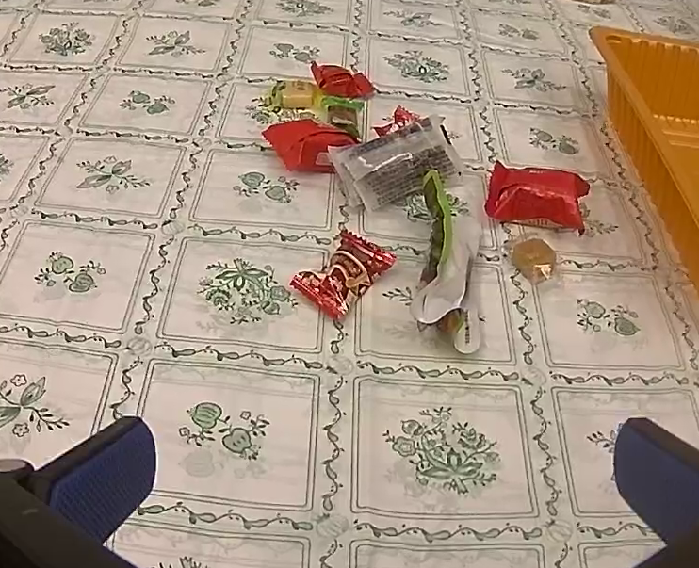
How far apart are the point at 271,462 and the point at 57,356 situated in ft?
0.40

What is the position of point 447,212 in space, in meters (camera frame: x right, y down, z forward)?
(0.054, -0.039, 0.384)

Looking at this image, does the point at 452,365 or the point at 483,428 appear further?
the point at 452,365

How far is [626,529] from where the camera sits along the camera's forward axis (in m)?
0.29

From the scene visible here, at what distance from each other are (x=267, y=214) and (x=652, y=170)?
0.26 metres

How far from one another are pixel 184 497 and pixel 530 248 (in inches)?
9.37

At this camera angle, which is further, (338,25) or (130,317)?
(338,25)

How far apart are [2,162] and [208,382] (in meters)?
0.23

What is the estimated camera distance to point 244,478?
299 mm

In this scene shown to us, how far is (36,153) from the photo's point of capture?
43.9 cm

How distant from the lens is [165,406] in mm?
321

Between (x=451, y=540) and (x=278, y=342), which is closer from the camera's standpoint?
(x=451, y=540)

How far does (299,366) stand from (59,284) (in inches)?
5.55

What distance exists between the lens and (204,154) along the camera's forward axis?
0.45 m

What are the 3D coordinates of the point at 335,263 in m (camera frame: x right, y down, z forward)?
(-0.007, -0.011, 0.378)

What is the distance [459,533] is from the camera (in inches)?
11.36

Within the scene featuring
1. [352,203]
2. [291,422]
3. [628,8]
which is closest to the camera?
[291,422]

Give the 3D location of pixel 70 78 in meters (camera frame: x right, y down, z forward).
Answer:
(-0.220, -0.158, 0.505)

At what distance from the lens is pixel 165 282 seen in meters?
0.37

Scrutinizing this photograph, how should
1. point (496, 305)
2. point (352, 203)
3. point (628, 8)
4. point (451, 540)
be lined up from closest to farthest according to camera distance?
point (451, 540), point (496, 305), point (352, 203), point (628, 8)

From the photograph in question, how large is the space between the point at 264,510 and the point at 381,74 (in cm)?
36.9

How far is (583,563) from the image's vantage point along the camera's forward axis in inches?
11.00

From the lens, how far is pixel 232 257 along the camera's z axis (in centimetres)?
39.1
